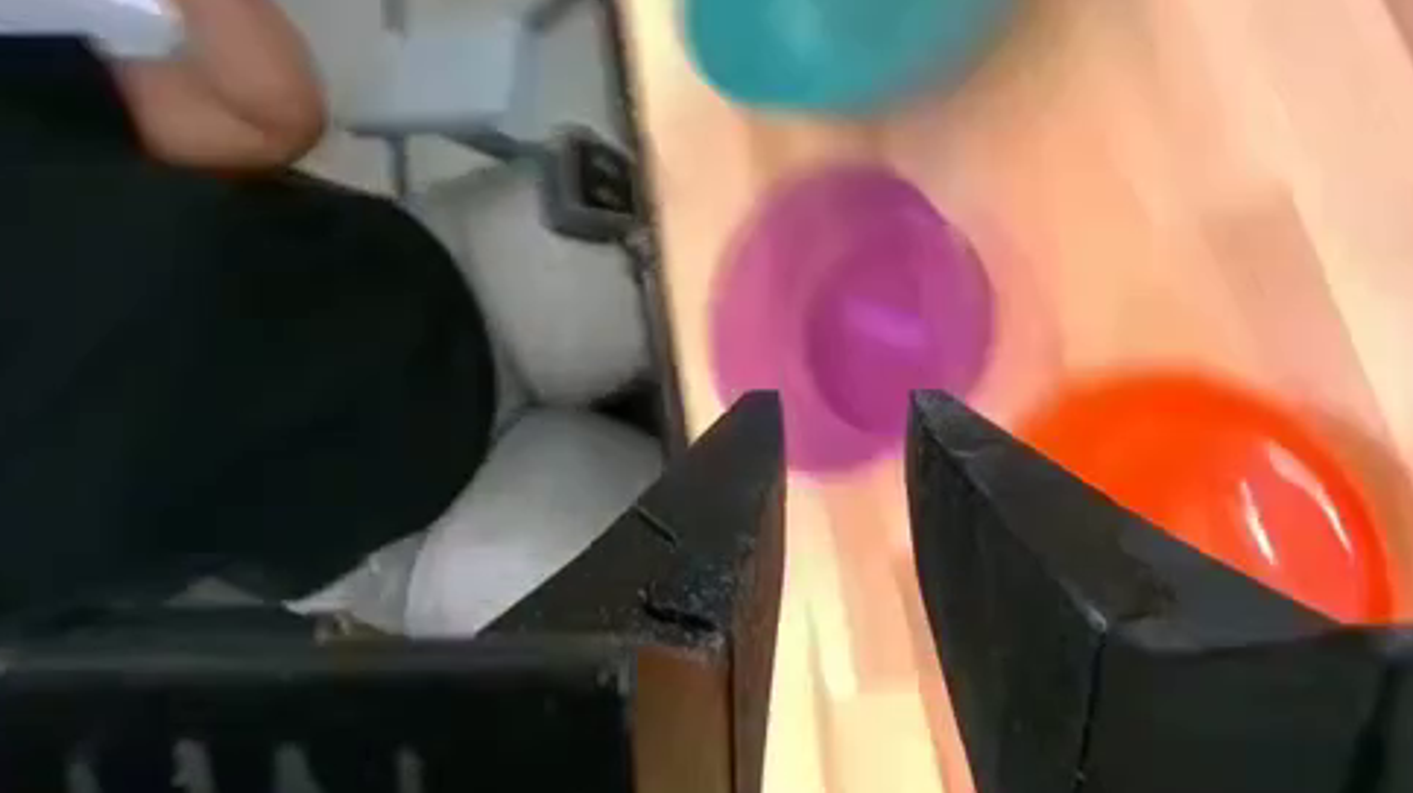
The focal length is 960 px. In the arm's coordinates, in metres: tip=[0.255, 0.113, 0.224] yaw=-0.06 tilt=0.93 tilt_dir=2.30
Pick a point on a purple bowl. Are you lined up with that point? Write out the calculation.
Purple bowl: pixel (852, 294)
Going straight down, the gripper lands at: (1364, 487)
Gap right in the picture ≈ -0.171 m
Gap up in the picture ≈ 0.081 m
Picture right, in the arm's axes = (cos(yaw), sin(yaw)) = (cos(-0.06), sin(-0.06)) = (0.998, -0.060)
Picture up, in the arm's axes = (-sin(yaw), cos(yaw)) = (0.060, 0.998)
Move = gap right · picture right + gap up · picture up = -0.171 · (0.998, -0.060) + 0.081 · (0.060, 0.998) = (-0.166, 0.091) m
Target = tip + move = (0.255, 0.113) + (-0.166, 0.091) = (0.089, 0.204) m
Distance to move = √((-0.166)² + 0.091²) = 0.189 m
Lined up (within 0.02 m)? 0.189 ≥ 0.02, so no
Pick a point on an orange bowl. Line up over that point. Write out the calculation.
Orange bowl: pixel (1171, 440)
Going straight down, the gripper lands at: (1364, 487)
Gap right in the picture ≈ -0.052 m
Gap up in the picture ≈ 0.016 m
Picture right, in the arm's axes = (cos(yaw), sin(yaw)) = (cos(-0.06), sin(-0.06)) = (0.998, -0.060)
Picture up, in the arm's axes = (-sin(yaw), cos(yaw)) = (0.060, 0.998)
Move = gap right · picture right + gap up · picture up = -0.052 · (0.998, -0.060) + 0.016 · (0.060, 0.998) = (-0.051, 0.019) m
Target = tip + move = (0.255, 0.113) + (-0.051, 0.019) = (0.204, 0.132) m
Distance to move = √((-0.051)² + 0.019²) = 0.054 m
Lined up before moving (within 0.02 m)? 0.054 ≥ 0.02, so no
